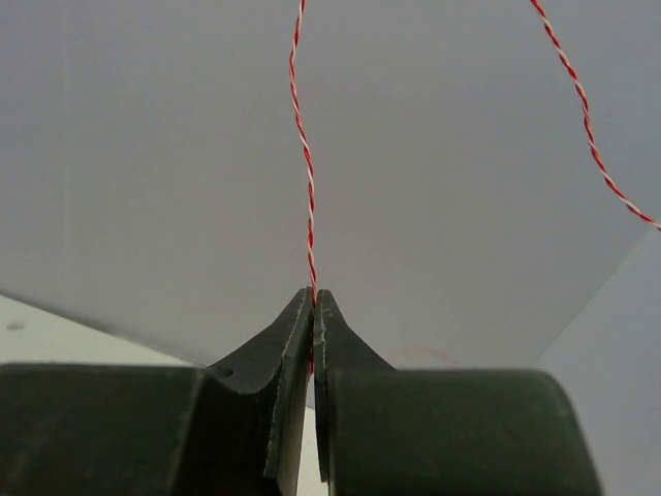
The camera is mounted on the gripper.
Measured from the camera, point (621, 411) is 476 mm away.
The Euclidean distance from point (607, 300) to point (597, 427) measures 171 mm.
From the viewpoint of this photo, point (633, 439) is 450 mm away.
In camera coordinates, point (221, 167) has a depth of 589 mm.
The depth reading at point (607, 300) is 559 mm.
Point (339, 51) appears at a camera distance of 491 mm.
